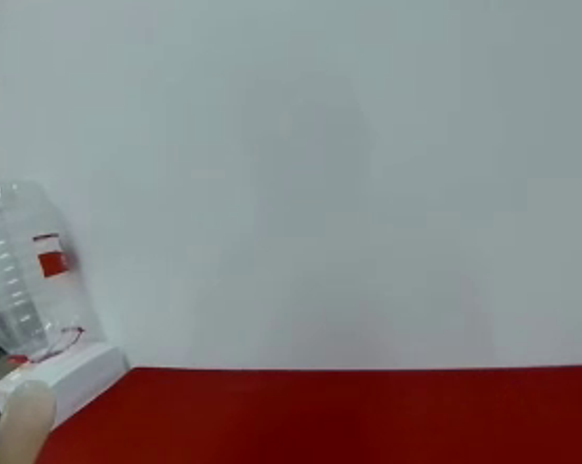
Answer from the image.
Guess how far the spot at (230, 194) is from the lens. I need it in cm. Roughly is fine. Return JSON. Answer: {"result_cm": 62}
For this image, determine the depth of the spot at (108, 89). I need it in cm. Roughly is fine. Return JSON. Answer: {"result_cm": 66}
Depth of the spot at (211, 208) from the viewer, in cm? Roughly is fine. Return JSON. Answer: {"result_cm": 63}
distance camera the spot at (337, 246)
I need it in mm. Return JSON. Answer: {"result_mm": 579}
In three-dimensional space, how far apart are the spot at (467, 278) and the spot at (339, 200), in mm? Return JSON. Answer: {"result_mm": 254}
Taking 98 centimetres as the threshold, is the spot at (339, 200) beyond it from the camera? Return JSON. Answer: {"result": false}
